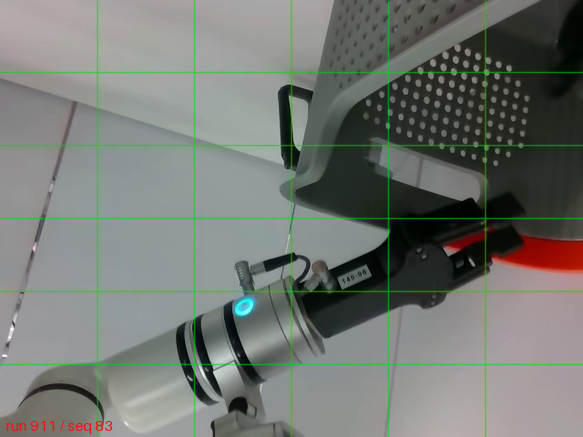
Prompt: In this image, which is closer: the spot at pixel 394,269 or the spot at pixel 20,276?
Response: the spot at pixel 394,269

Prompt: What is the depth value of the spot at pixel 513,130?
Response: around 0.444 metres

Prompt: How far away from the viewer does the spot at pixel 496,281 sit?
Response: around 0.487 metres

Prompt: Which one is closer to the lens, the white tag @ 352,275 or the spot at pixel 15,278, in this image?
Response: the white tag @ 352,275

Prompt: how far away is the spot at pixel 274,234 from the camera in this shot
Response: around 0.963 metres

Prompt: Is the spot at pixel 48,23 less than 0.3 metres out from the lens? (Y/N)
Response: N

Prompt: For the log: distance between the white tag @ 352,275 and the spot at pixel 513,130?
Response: around 0.183 metres

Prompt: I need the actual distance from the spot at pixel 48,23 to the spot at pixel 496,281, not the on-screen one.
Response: around 0.522 metres

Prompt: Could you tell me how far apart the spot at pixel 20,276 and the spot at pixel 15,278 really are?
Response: around 0.006 metres

